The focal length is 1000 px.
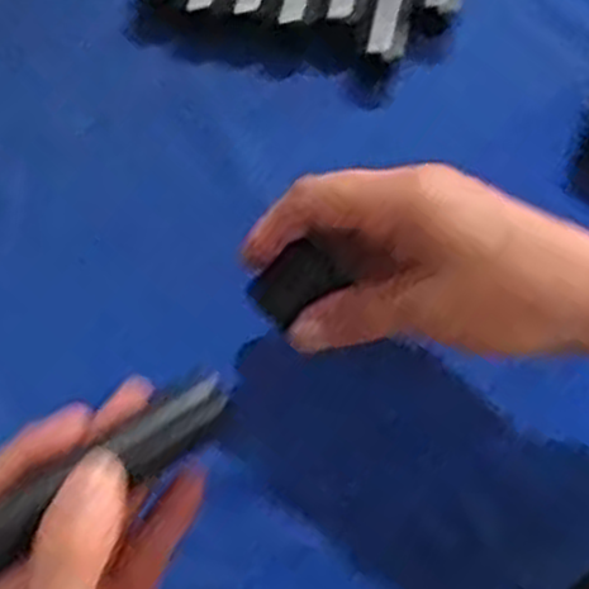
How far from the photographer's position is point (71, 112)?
536 millimetres

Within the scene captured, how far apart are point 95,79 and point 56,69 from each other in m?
0.023

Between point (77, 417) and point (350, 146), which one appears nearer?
point (77, 417)

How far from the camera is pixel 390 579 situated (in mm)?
430

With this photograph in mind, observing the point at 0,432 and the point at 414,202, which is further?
the point at 0,432

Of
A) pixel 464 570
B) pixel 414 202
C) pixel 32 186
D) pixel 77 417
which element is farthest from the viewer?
pixel 32 186

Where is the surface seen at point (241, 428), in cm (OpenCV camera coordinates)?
(-2.4, 6.1, 45.3)

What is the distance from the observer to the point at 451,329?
0.394 meters

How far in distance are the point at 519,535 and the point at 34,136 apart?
1.037ft

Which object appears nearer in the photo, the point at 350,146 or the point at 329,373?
the point at 329,373

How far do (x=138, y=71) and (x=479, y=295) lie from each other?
0.826 feet

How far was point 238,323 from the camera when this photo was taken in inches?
18.90

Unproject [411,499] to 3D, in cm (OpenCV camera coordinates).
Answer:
(5.1, 9.1, 44.4)

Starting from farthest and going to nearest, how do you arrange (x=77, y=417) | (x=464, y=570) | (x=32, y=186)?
(x=32, y=186) → (x=464, y=570) → (x=77, y=417)

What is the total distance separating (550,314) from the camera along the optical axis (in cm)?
37.8

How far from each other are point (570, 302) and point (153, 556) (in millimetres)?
183

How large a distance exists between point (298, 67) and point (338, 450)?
0.205m

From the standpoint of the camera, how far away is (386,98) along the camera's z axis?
531 millimetres

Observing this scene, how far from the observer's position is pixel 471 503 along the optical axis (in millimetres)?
442

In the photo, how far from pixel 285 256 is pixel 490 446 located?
0.126 m

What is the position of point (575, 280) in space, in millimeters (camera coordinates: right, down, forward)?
(105, -5, 375)

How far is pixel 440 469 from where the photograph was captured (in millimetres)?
448

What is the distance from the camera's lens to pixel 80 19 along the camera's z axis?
0.552 metres
